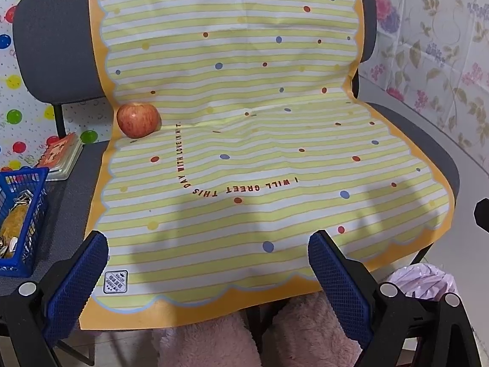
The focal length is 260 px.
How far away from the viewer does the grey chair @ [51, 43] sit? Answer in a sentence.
The camera sees the grey chair @ [51, 43] at a depth of 0.404 m.
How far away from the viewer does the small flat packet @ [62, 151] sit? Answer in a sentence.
The camera sees the small flat packet @ [62, 151] at a depth of 0.418 m.
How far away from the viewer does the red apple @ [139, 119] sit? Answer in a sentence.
The camera sees the red apple @ [139, 119] at a depth of 0.465 m.
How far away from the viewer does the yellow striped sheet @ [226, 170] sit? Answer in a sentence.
The camera sees the yellow striped sheet @ [226, 170] at a depth of 0.370 m.
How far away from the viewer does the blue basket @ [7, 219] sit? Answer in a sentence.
The camera sees the blue basket @ [7, 219] at a depth of 0.296 m.
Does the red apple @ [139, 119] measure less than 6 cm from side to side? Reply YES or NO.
NO.
